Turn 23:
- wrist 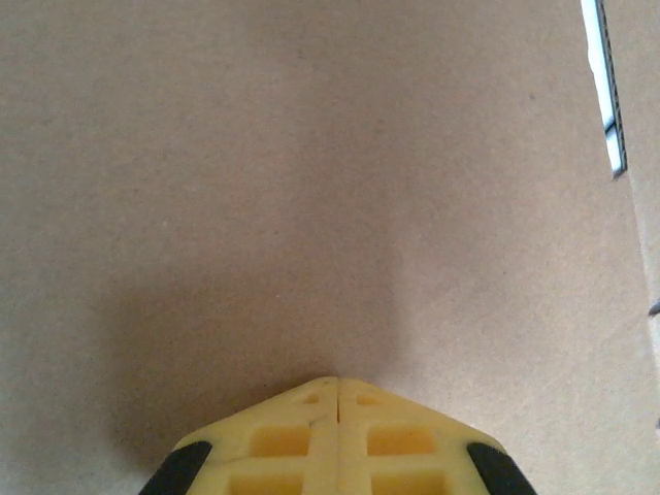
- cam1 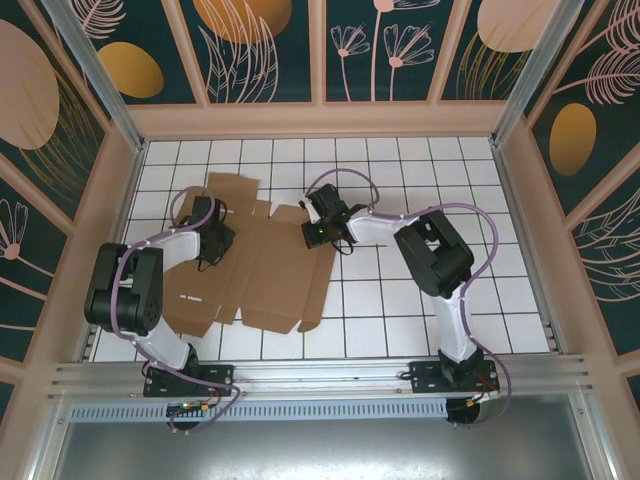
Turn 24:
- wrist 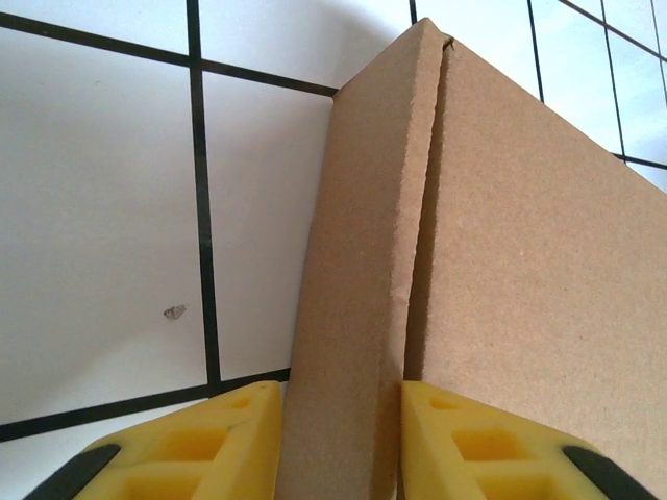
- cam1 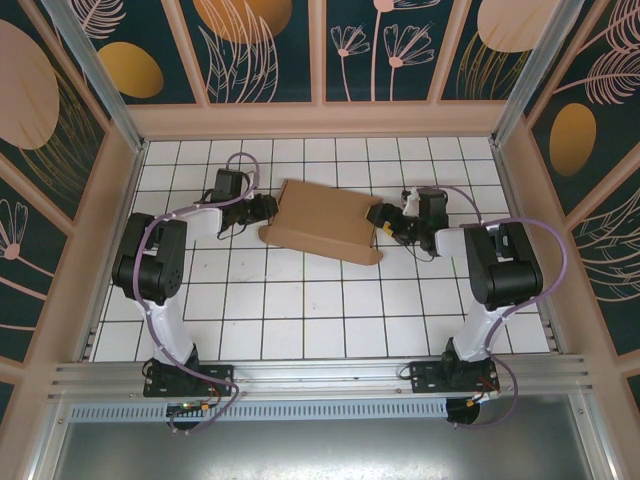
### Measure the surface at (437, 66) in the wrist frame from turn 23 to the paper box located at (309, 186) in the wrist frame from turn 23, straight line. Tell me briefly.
Straight line: 41mm.

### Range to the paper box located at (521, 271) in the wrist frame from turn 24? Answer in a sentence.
The camera is 119mm from the paper box located at (521, 271) in the wrist frame from turn 24.

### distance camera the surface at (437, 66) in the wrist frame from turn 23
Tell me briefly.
Close to 92mm.

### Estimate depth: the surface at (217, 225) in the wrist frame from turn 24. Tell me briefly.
Roughly 126mm from the viewpoint.

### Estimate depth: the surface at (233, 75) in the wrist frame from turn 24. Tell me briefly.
About 134mm.

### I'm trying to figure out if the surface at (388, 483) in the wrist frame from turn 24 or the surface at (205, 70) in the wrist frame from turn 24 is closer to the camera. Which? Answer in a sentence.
It looks like the surface at (388, 483) in the wrist frame from turn 24 is nearer.

